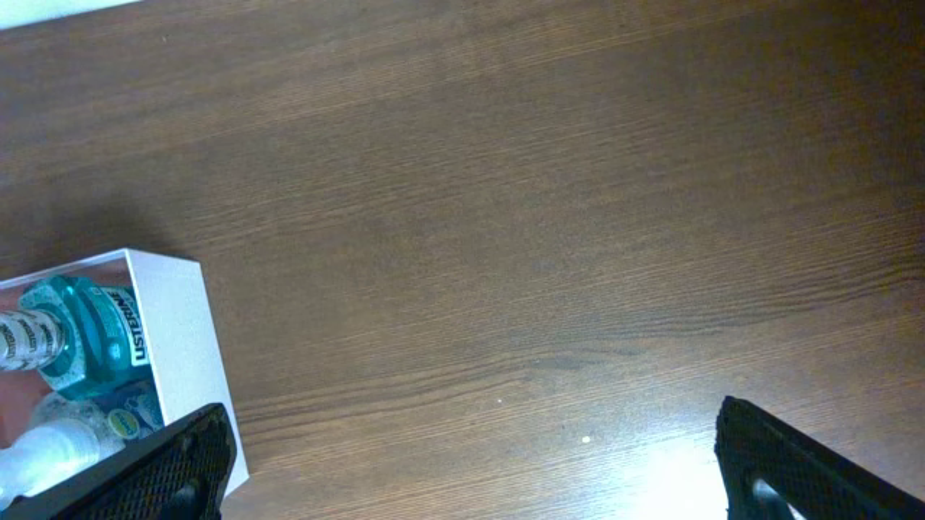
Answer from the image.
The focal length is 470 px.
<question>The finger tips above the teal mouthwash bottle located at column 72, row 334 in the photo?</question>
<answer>No</answer>
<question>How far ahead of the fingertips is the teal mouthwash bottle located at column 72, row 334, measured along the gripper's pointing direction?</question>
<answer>0.160 meters</answer>
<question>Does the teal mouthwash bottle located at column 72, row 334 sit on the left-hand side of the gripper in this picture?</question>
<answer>Yes</answer>
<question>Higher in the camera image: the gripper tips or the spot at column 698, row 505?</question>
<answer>The gripper tips</answer>
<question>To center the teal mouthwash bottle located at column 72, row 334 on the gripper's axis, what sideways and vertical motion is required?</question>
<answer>Left by 0.231 meters, then down by 0.086 meters</answer>
